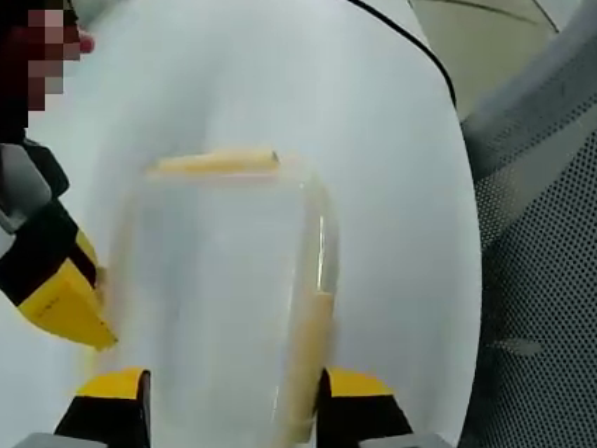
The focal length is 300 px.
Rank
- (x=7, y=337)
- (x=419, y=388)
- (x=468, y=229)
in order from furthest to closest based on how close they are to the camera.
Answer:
1. (x=7, y=337)
2. (x=468, y=229)
3. (x=419, y=388)

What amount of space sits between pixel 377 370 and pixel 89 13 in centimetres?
71.5

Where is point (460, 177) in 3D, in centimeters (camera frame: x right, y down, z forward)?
(11.9, -3.4, 19.2)

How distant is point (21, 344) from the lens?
0.204 meters

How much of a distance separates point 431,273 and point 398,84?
15.1cm

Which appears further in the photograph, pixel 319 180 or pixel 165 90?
pixel 165 90

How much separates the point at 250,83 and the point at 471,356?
27.4 centimetres

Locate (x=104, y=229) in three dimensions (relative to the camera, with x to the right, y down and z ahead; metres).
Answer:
(-0.170, 0.004, 0.224)

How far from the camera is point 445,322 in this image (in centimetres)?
16.7

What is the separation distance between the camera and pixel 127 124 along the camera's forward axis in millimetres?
257

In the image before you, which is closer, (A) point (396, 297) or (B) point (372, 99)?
(A) point (396, 297)

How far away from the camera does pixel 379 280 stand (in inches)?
7.13

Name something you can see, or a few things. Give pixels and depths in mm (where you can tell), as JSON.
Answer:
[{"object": "grey mesh chair", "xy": [576, 243]}, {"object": "yellow latch", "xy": [214, 160]}, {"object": "clear plastic container", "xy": [218, 316]}, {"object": "black cable", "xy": [374, 10]}, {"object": "white table", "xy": [266, 62], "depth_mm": 249}]

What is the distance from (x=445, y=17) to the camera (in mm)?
1224

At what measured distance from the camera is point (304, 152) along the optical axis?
0.703ft

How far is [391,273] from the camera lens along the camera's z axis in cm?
18.1

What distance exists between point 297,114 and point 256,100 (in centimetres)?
4.0

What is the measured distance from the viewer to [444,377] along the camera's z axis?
156mm
